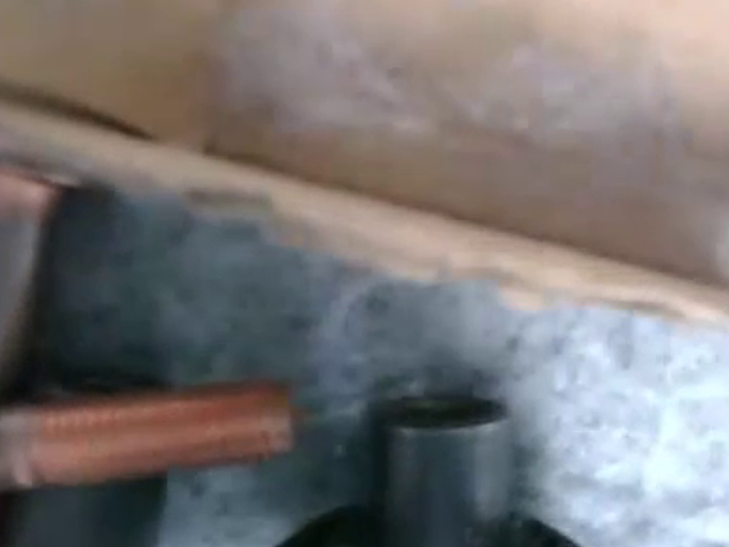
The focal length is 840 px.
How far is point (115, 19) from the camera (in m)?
0.105
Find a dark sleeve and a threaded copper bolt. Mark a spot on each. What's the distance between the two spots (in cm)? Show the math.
Dark sleeve: at (438, 525), depth ≈ 10.6 cm
Threaded copper bolt: at (98, 437), depth ≈ 9.9 cm
Gap across the image ≈ 4.1 cm
Depth gap = 10.6 - 9.9 = 0.7 cm
Total distance = sqrt(gap across the image^2 + depth gap^2) = sqrt(4.1^2 + 0.7^2) = 4.2 cm
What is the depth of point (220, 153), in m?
0.112
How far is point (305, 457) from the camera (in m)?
0.120
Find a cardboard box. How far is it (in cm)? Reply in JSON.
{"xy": [604, 108], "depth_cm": 11.2}
